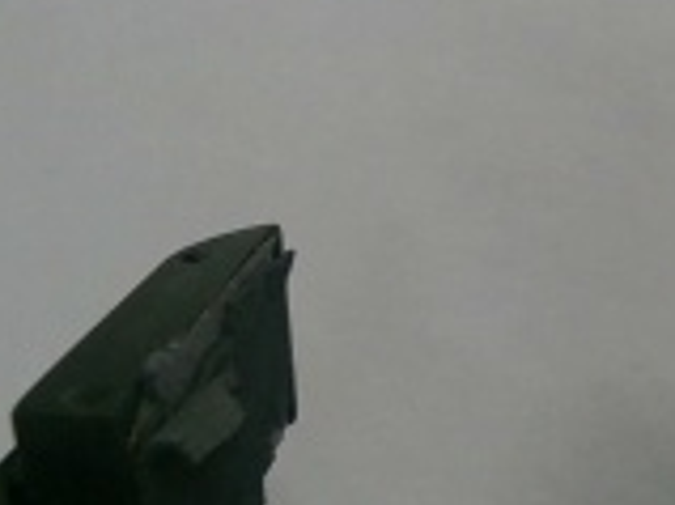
- estimated depth of pixel (320, 70): 18.0 cm
- depth order pixel (133, 418) vs pixel (205, 265) - farther: pixel (205, 265)
- pixel (133, 252) or pixel (91, 40) in front: pixel (133, 252)
- pixel (418, 413) depth estimate: 14.0 cm
- pixel (477, 210) depth value: 15.7 cm
- range pixel (205, 265) to pixel (418, 413): 5.9 cm
